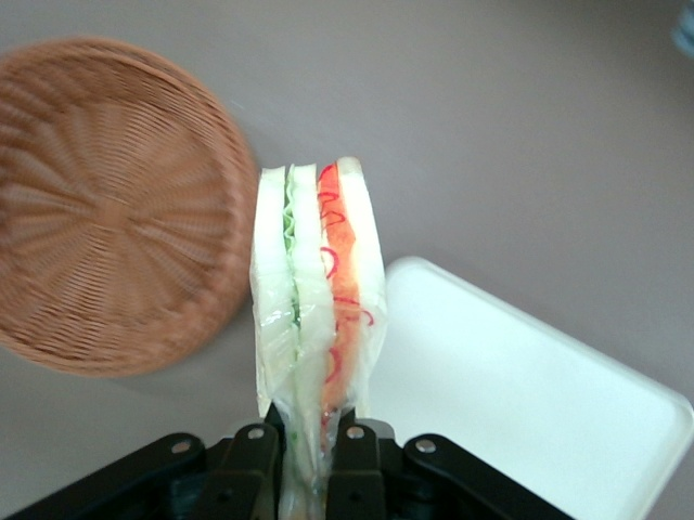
distance camera to point (x=254, y=414) (cm):
44.2
point (x=278, y=280) distance to camera (cm):
15.8
distance point (x=547, y=430) to point (x=194, y=310) (cm):
38.9
camera depth of point (x=315, y=226) (cm):
17.2
